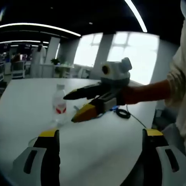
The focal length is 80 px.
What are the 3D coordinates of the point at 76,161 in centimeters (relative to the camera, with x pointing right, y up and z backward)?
(-5.4, -20.8, -18.3)

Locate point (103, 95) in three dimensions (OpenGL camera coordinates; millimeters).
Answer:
(24, -6, -182)

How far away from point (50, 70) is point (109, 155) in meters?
1.420

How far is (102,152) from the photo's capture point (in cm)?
23.4

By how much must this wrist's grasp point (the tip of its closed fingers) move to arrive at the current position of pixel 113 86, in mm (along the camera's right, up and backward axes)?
(47, 71, -87)

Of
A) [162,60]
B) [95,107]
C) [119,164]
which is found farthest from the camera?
[162,60]

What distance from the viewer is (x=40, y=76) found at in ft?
3.699

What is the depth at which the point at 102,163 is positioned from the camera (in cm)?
19.0

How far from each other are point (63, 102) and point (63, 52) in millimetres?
6322

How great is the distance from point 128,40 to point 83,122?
9.992 ft

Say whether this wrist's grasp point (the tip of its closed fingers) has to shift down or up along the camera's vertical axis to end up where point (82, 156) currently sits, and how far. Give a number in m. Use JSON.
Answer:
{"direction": "down", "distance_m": 0.150}

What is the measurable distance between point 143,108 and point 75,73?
2.846m

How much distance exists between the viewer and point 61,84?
27.7cm

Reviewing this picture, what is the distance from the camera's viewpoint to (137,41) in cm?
205.8

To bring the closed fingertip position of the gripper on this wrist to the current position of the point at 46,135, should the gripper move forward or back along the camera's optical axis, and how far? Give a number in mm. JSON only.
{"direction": "back", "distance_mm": 44}

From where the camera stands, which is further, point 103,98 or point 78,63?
point 78,63

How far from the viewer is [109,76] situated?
0.204m

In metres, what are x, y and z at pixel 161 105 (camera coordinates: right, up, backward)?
(1.946, -0.344, -1.716)

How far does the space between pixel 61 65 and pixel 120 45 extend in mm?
2456

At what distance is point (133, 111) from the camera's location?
24.40 inches

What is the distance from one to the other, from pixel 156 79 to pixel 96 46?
277.8 centimetres

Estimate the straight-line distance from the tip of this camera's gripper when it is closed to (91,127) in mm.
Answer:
258

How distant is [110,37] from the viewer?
108.46 inches

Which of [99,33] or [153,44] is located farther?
[99,33]

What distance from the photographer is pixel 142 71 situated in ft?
6.929

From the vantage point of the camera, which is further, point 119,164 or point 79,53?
point 79,53

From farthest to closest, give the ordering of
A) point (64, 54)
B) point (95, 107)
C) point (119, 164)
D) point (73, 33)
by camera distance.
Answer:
point (64, 54) > point (73, 33) > point (119, 164) > point (95, 107)
